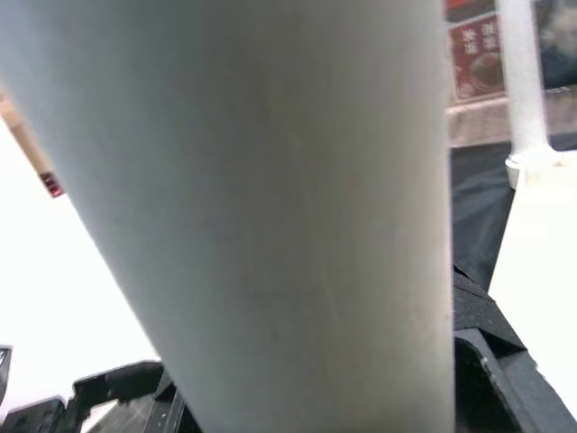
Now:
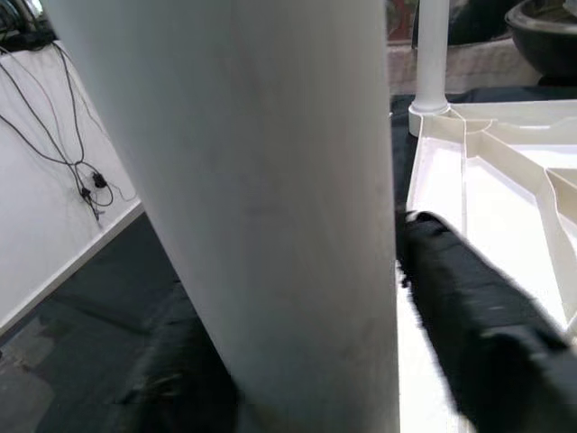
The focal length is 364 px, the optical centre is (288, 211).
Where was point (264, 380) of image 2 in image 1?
out of view
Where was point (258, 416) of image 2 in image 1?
out of view
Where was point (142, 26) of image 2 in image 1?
out of view
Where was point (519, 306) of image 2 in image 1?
on the gripper
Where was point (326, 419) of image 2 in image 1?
out of view
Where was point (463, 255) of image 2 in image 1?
on the gripper
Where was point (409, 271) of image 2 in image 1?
on the gripper
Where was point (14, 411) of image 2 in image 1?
out of view
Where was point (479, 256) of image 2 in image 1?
on the gripper
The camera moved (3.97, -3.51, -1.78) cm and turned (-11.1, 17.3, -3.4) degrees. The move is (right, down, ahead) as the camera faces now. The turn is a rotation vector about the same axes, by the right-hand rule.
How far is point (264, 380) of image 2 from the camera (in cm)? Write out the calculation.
Match in image 1: out of view, so can't triangulate
Estimated depth ≈ 6.2 cm
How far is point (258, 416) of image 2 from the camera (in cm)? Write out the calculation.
Match in image 1: out of view, so can't triangulate
Estimated depth ≈ 6.9 cm
